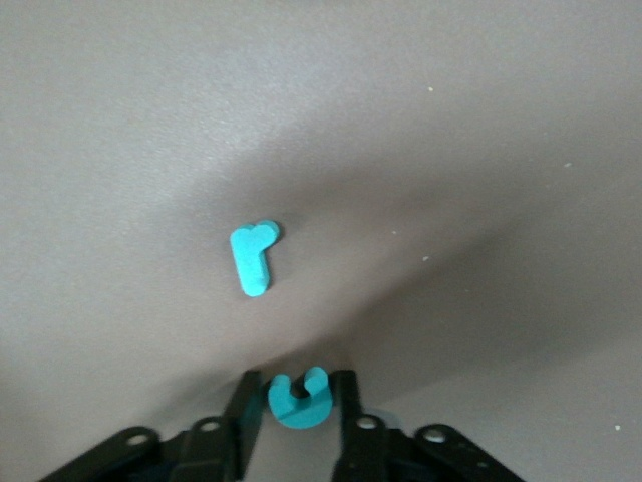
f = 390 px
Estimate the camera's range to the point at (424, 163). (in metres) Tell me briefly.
Close to 0.140 m.
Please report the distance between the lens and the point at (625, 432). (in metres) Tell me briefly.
Approximately 0.165 m.
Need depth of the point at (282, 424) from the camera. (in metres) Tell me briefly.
Roughly 0.161 m.
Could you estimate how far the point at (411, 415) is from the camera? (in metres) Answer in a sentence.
Its depth is about 0.161 m.
